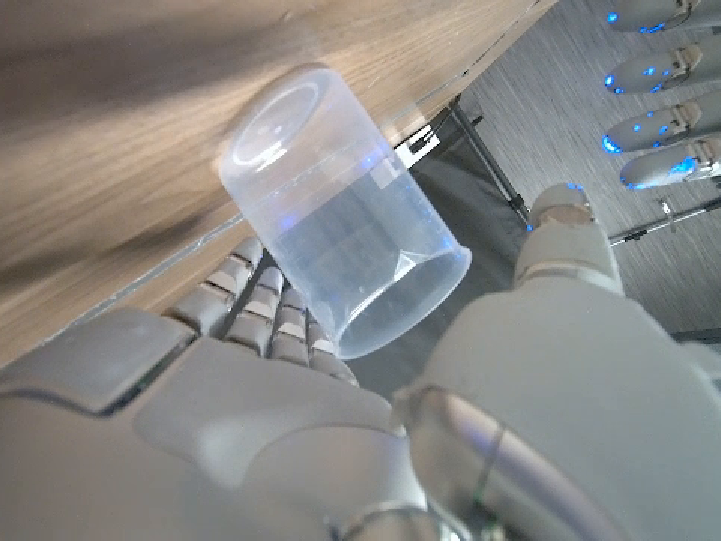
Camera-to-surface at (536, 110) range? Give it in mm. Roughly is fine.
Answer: 1578
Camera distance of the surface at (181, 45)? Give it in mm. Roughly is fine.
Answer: 76
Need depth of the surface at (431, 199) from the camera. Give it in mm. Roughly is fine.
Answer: 769
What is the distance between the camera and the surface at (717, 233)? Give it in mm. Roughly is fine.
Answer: 1530
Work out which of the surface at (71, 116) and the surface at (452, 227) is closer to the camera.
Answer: surface at (71, 116)
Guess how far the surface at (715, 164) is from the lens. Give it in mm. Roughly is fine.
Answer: 177
